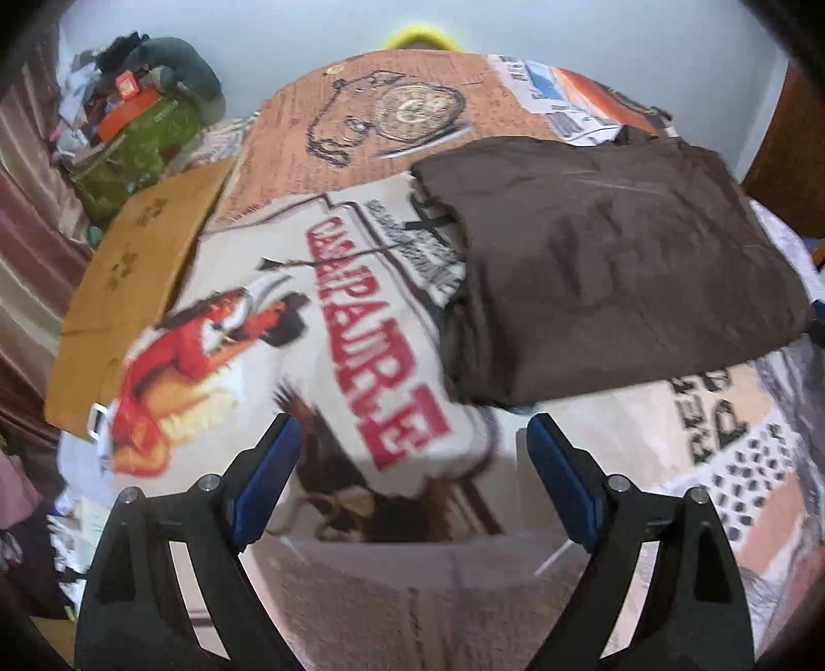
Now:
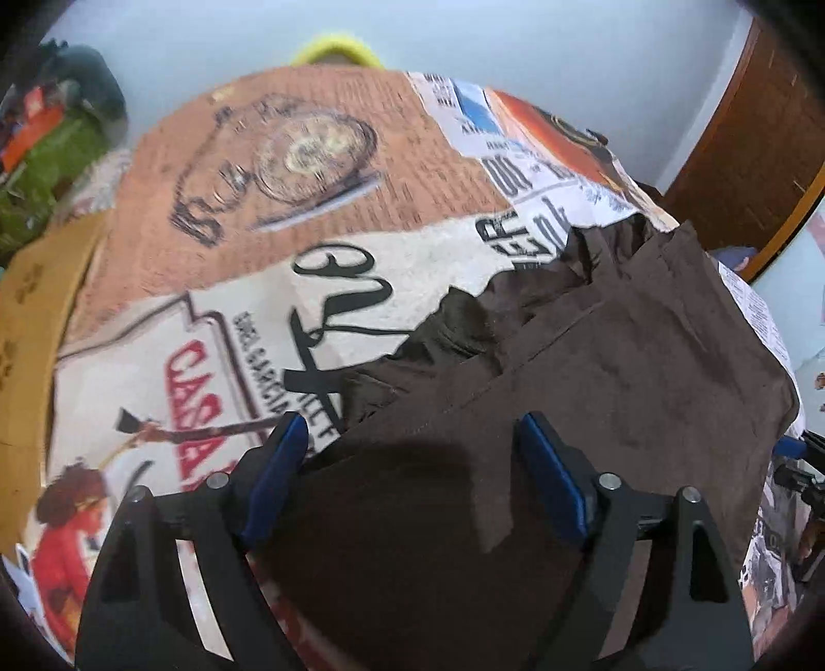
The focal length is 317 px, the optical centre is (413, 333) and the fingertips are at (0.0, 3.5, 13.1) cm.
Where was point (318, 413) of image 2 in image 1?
[430, 238]
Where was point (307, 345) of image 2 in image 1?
[422, 208]
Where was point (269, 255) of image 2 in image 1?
[390, 171]
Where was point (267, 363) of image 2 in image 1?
[392, 221]
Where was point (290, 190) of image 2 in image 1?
[402, 133]
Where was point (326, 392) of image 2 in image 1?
[435, 228]
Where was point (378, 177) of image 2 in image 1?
[468, 125]
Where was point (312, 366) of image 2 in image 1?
[425, 218]
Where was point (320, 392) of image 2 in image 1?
[431, 228]
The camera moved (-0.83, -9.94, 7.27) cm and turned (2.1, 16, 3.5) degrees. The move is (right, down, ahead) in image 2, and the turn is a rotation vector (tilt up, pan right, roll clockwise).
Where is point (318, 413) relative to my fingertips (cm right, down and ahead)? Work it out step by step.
Same point in image 1: (430, 238)
Lens distortion: small
Corrected for the turn = (430, 238) rotated by (-2.1, -16, -3.5) degrees = (335, 250)
Parallax in y = 250 - 413 = -163 px
Pixels from centre = 250 - 333 = -83 px
Depth = (focal length × move down - pixels from centre × move ahead) / parallax = (317 × (-9.94) - (-83) × 7.27) / (-163) = (-3150.98 - (-603.41)) / (-163) = -2547.57 / (-163) = 15.6 cm
Right of the camera ≈ -4.9 cm
Down from the camera ≈ 4.2 cm
Offset = (right, down, depth) - fingertips = (-4.9, 4.2, 15.6) - (0.0, 3.5, 13.1) = (-4.9, 0.7, 2.5) cm
Between the fingers? no
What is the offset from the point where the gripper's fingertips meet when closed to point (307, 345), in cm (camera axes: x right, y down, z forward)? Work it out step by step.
Same point in image 1: (422, 208)
Lens distortion: too large to triangulate
Estimated depth ≈ 17.1 cm
Right of the camera ≈ -6.0 cm
Down from the camera ≈ 0.7 cm
Offset = (right, down, depth) - fingertips = (-6.0, 0.7, 17.1) - (0.0, 3.5, 13.1) = (-6.0, -2.8, 4.0) cm
Between the fingers? no
